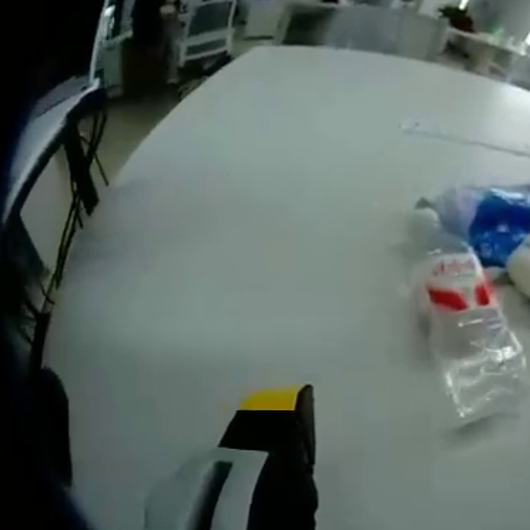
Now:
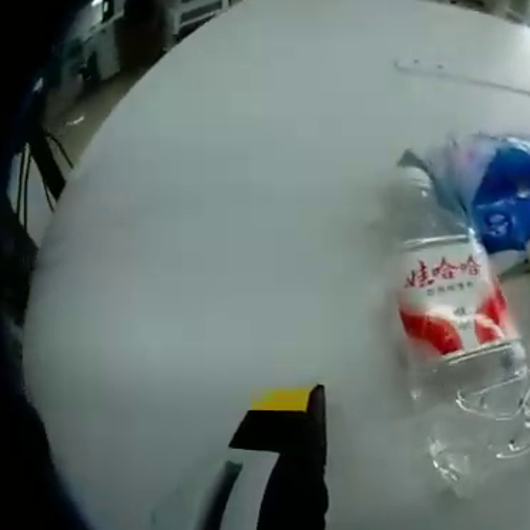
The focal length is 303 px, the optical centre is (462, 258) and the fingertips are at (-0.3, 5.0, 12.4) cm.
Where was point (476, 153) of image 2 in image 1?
[469, 198]
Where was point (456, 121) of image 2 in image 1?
[450, 173]
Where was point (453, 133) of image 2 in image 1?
[451, 183]
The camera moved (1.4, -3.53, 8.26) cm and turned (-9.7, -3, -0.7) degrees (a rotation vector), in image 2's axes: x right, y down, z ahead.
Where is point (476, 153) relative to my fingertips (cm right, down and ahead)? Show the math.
Same point in image 1: (469, 198)
Lens distortion: too large to triangulate
Depth ~ 19.2 cm
Right of the camera ~ 0.9 cm
Down from the camera ~ -7.0 cm
From the fingertips = (right, down, depth) - fingertips = (0.9, -7.0, 19.2) - (-0.3, 5.0, 12.4) = (1.2, -12.0, 6.8) cm
Between the fingers? no
